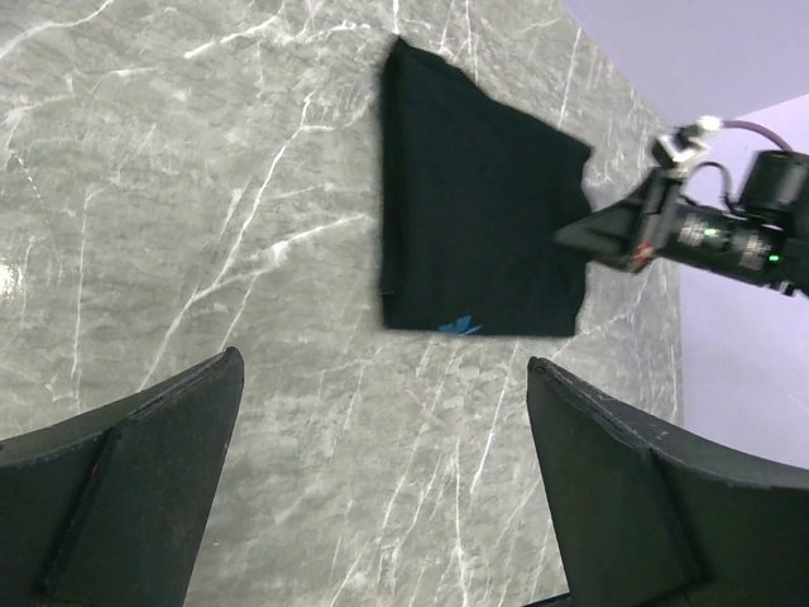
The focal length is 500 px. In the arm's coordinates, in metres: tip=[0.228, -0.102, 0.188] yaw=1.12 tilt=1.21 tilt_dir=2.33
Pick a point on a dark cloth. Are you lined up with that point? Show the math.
Dark cloth: at (482, 180)
Spot straight below the gripper: (178, 379)
Error right in the picture ≈ 0.259 m
Error up in the picture ≈ 0.199 m
Picture right, in the arm's axes = (cos(yaw), sin(yaw)) = (cos(1.12), sin(1.12)) = (0.436, 0.900)
Picture up, in the arm's axes = (-sin(yaw), cos(yaw)) = (-0.900, 0.436)
Move = error right × picture right + error up × picture up = 0.259 × (0.436, 0.900) + 0.199 × (-0.900, 0.436) = (-0.066, 0.320) m
Goal = tip + move = (0.228, -0.102) + (-0.066, 0.320) = (0.162, 0.218) m
Length of the move = √((-0.066)² + 0.320²) = 0.327 m
Lined up (within 0.02 m)? 0.327 ≥ 0.02, so no
